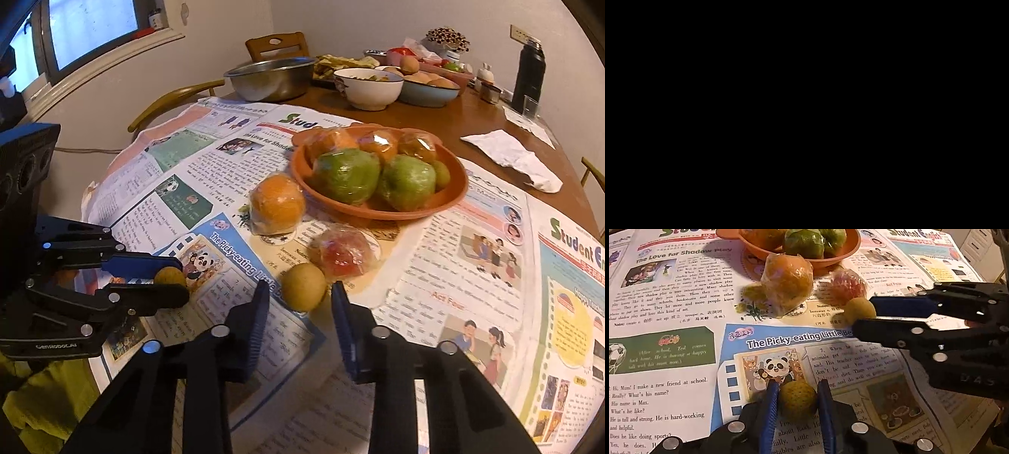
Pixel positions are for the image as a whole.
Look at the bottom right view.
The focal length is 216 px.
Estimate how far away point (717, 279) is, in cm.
18.1
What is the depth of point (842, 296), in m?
0.179
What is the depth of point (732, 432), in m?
0.075
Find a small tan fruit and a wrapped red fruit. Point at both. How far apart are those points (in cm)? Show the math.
Small tan fruit: at (797, 399), depth ≈ 11.0 cm
Wrapped red fruit: at (848, 285), depth ≈ 17.6 cm
Gap across the image ≈ 8.7 cm
Depth gap = 17.6 − 11.0 = 6.6 cm
Straight-line distance = √(gap across the image² + depth gap²) = √(8.7² + 6.6²) = 10.9 cm
